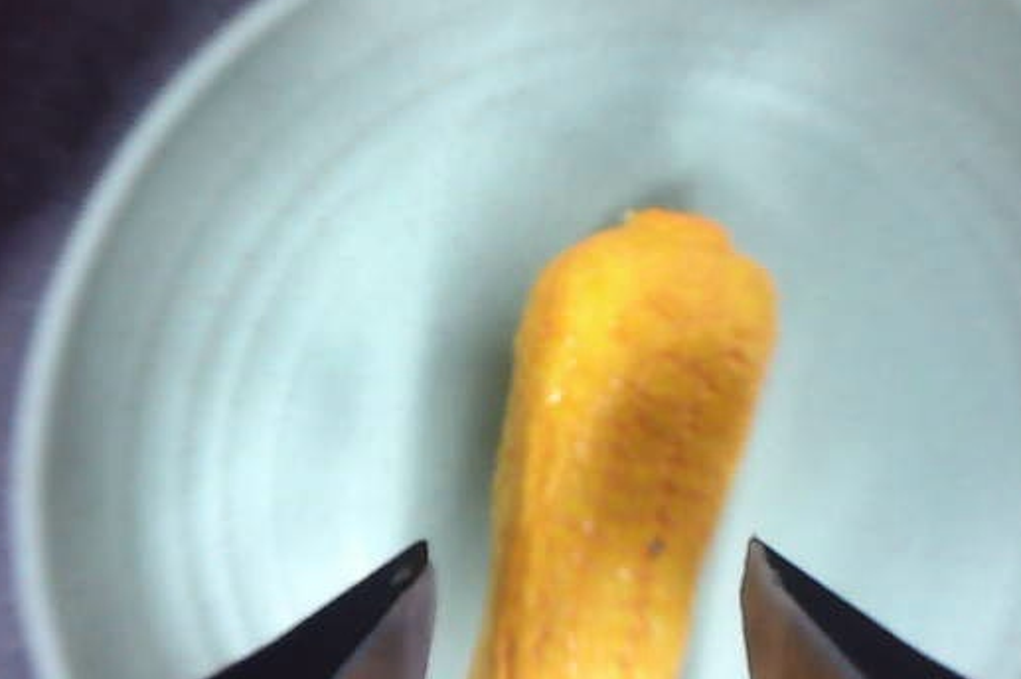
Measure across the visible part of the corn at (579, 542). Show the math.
Real size ≈ 3.4 cm
Opposite edges: (492, 521), (700, 573)
Size in pixels = √((700 - 492)² + (573 - 521)²) = 214 px
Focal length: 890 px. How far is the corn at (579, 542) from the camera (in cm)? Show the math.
Distance = focal length · real size / size in pixels = 890 · 3.4 / 214 = 14.1 cm
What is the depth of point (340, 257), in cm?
16.0
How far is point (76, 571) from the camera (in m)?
0.146
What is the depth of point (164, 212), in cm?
14.3
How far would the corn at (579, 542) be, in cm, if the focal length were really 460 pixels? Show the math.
Distance = focal length · real size / size in pixels = 460 · 3.4 / 214 = 7.3 cm
